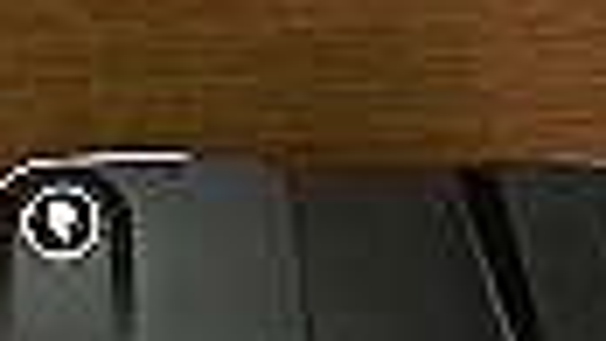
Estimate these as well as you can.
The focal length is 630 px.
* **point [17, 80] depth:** 29.3 inches
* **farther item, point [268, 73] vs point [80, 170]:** point [268, 73]
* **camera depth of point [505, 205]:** 22.1 inches
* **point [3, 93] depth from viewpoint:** 28.9 inches
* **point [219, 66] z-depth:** 32.6 inches
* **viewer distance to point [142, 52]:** 31.5 inches
